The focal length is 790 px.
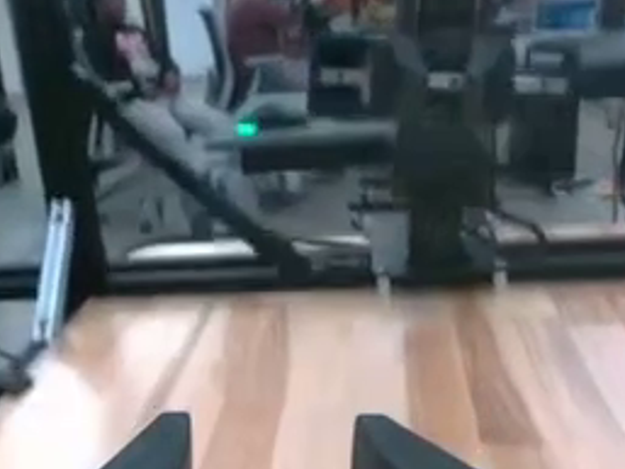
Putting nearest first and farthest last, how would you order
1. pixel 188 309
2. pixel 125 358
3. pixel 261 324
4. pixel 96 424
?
1. pixel 96 424
2. pixel 125 358
3. pixel 261 324
4. pixel 188 309

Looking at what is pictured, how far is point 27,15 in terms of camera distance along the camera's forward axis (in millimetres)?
738

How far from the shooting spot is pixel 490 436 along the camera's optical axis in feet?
1.725

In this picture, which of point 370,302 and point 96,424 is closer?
point 96,424

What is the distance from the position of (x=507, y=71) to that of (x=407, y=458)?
1.760 ft

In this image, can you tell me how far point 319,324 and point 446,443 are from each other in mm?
221

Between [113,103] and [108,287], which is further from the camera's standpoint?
[108,287]

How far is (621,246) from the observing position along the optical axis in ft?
2.689

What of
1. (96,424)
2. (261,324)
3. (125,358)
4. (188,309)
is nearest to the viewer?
(96,424)

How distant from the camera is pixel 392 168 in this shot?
78.0 cm

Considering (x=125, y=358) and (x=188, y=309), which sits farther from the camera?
(x=188, y=309)

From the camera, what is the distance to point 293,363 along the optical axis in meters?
0.646

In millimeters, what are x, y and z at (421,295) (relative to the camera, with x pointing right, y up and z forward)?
(101, -59, 775)

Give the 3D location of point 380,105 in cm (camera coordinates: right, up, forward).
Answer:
(4.8, 9.5, 61.6)

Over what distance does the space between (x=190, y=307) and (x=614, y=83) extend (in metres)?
0.878

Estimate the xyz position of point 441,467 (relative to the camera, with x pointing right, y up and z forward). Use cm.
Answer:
(1.4, -2.6, 8.7)

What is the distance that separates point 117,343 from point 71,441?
0.175 meters

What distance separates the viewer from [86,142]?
77.6cm

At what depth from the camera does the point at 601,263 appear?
0.786m

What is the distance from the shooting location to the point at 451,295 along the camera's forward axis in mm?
771

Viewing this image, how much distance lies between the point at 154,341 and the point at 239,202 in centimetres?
17.6

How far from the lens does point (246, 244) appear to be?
2.628ft

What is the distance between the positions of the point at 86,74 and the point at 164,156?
0.110m
